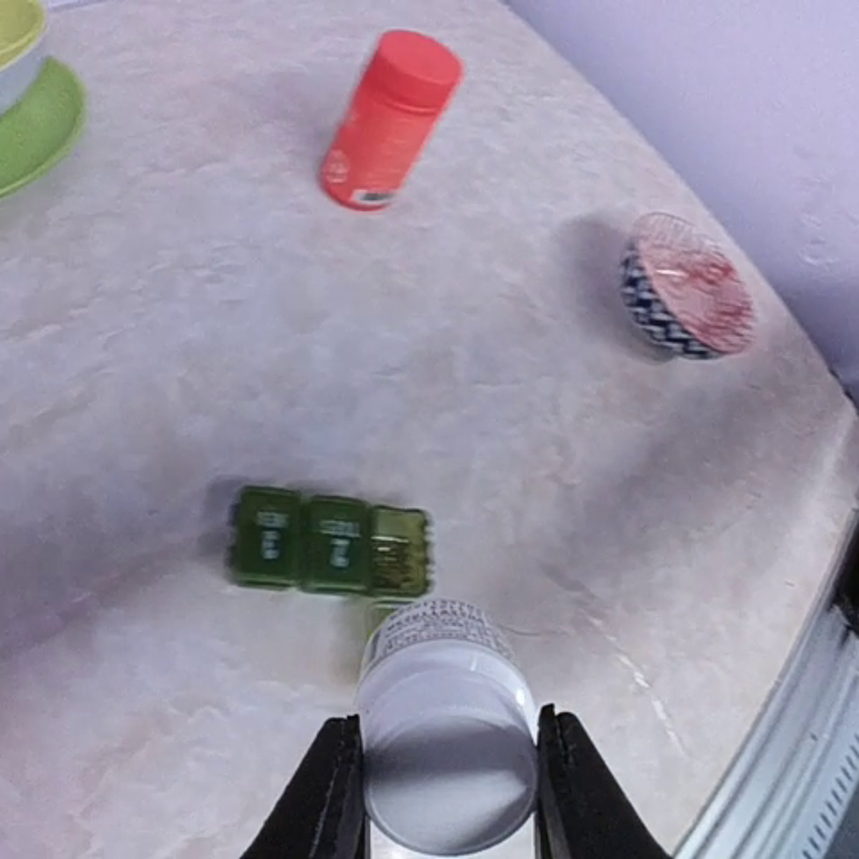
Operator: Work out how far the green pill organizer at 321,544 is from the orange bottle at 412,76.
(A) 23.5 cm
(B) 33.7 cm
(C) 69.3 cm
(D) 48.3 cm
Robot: (A) 23.5 cm
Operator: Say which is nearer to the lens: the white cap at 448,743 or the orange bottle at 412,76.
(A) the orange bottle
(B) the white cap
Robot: (B) the white cap
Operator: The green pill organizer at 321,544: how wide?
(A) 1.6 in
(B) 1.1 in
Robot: (A) 1.6 in
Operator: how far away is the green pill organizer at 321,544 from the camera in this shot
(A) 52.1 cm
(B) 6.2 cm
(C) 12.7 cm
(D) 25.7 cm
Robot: (D) 25.7 cm
